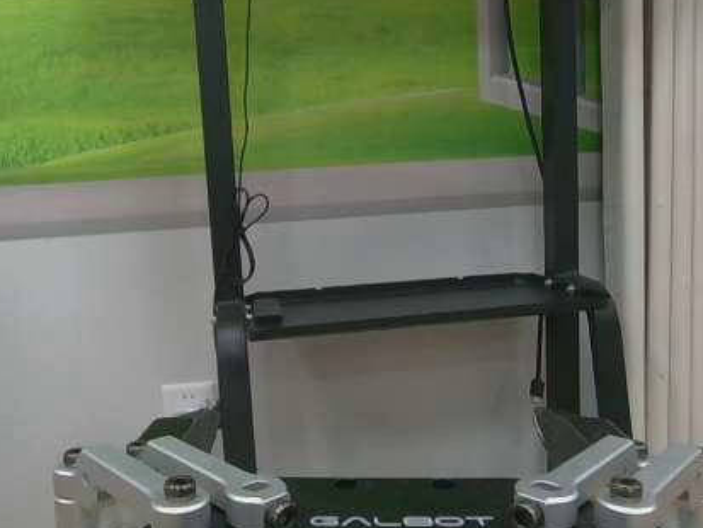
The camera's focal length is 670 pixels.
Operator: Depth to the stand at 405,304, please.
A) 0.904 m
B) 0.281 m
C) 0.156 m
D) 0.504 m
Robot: A
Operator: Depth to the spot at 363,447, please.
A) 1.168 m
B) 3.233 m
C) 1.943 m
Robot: A
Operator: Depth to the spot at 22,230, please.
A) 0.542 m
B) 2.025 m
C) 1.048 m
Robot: C
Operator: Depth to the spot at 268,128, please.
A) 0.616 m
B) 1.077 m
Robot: B
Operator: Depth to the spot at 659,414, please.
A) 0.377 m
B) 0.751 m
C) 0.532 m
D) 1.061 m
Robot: D
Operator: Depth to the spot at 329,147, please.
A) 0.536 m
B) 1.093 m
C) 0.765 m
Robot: B
